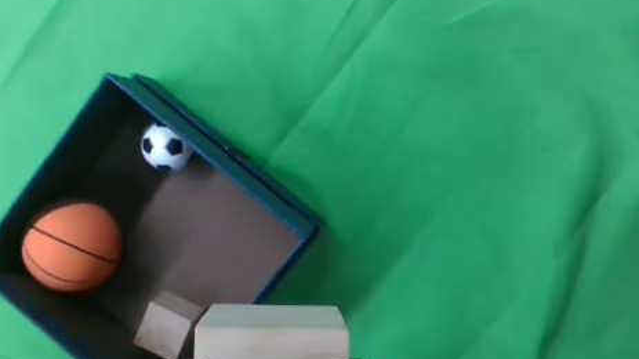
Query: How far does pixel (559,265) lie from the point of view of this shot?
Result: 40.4 cm or so.
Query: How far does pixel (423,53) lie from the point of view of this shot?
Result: 40.3 cm or so.
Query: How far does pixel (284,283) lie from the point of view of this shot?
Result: 41.8 cm or so.
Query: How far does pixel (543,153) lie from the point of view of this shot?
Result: 40.2 cm or so.
